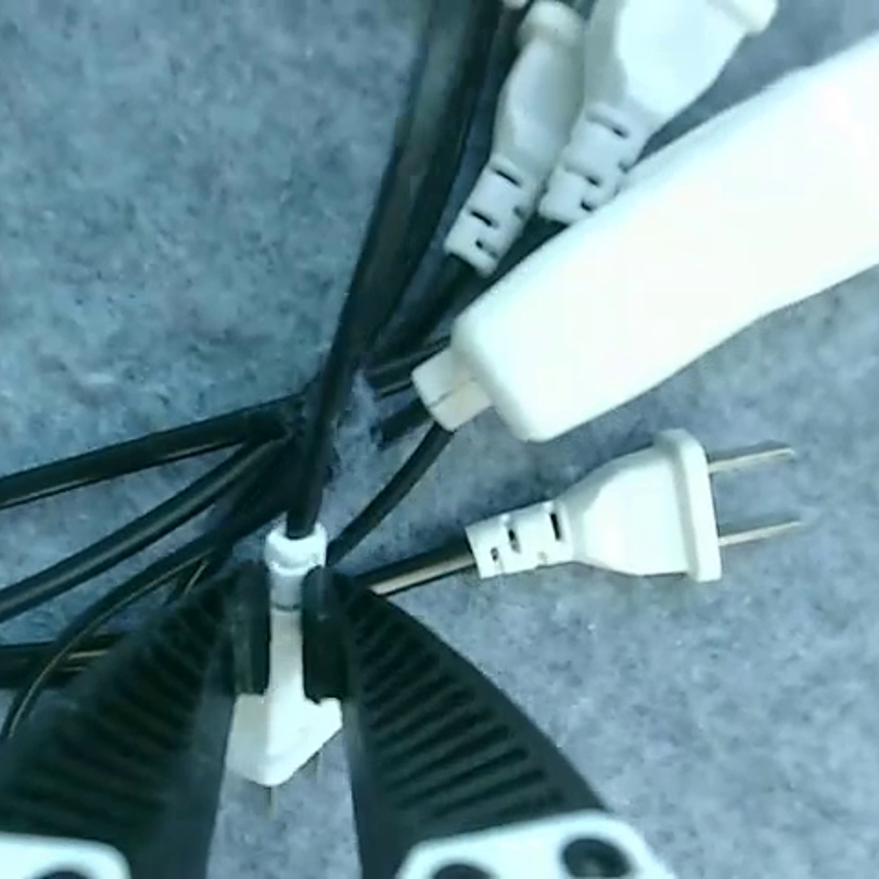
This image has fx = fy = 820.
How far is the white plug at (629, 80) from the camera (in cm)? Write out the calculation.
True size ≈ 1.6 cm
Edges: (585, 41), (671, 118)
Size in pixels = sqrt((671 - 585)^2 + (118 - 41)^2) = 115 px
Depth = focal length * true size / size in pixels = 820 * 1.6 / 115 = 11.4 cm
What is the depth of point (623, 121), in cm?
11.4
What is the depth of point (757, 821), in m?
0.146
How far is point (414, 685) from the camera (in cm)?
10.0
